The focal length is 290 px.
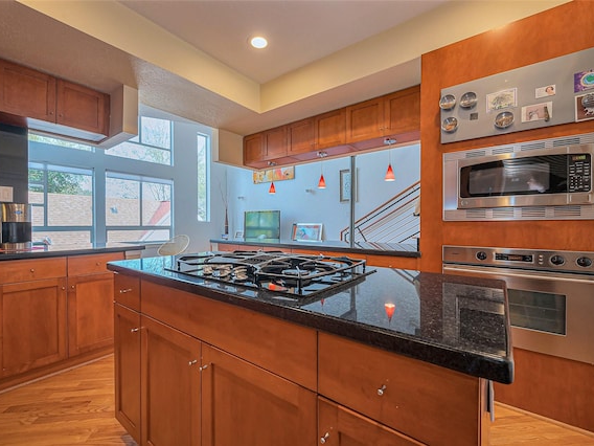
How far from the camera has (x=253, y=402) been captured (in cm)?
86

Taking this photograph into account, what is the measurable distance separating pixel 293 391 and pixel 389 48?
8.03 ft

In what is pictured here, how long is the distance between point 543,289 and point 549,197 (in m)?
0.52

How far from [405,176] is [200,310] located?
18.8 feet

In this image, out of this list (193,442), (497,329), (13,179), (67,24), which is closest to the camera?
(497,329)

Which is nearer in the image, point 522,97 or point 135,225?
point 522,97

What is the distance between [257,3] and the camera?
2.00 meters

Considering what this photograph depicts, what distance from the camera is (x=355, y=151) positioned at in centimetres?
331

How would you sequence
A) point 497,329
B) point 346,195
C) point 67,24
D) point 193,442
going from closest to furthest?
point 497,329 < point 193,442 < point 67,24 < point 346,195

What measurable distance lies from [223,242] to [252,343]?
3.37 metres

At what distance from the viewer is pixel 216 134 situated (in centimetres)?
379

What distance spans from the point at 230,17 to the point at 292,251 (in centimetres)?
213

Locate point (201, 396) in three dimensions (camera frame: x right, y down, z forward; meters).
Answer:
(-0.34, 0.61, 1.01)

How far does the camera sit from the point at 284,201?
751cm

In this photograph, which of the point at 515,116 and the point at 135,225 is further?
the point at 135,225

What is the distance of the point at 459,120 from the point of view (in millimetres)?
1974

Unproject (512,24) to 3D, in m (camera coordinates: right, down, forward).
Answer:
(1.28, -1.18, 1.78)

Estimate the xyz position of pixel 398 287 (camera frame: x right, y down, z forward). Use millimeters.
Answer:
(353, 224, 1026)

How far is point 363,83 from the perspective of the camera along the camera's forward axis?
2507mm

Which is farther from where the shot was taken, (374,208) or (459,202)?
(374,208)

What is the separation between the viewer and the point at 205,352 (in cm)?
100

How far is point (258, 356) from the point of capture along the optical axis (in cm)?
84

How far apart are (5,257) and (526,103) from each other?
3.47 metres
